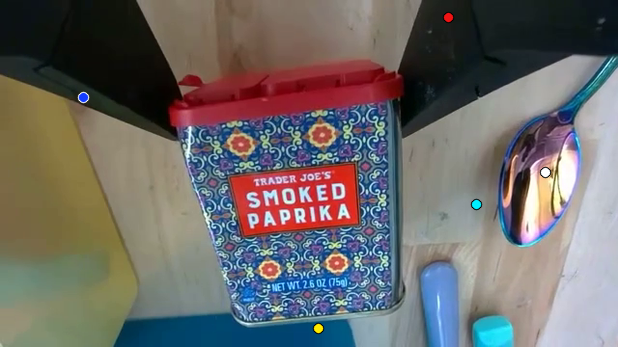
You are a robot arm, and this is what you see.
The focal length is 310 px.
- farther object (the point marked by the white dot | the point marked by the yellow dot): The point marked by the yellow dot
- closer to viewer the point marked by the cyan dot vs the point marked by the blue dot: The point marked by the blue dot
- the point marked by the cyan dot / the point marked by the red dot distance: 10.0 cm
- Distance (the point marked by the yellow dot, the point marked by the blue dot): 14.0 cm
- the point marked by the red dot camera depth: 6.9 cm
